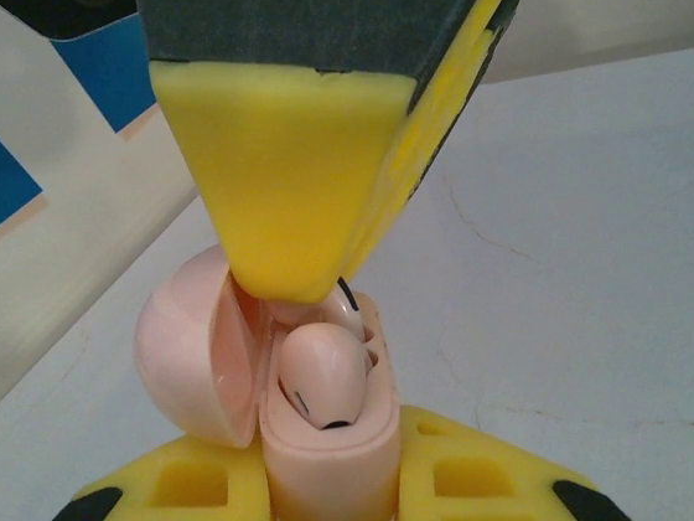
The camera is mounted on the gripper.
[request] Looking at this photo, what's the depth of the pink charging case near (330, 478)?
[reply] Approximately 6.7 centimetres.
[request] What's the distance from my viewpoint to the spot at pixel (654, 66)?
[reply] Its depth is about 50.1 centimetres.
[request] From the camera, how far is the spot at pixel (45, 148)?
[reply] Roughly 55.7 centimetres from the viewpoint.
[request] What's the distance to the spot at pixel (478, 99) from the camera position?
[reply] The depth is 59.1 centimetres.
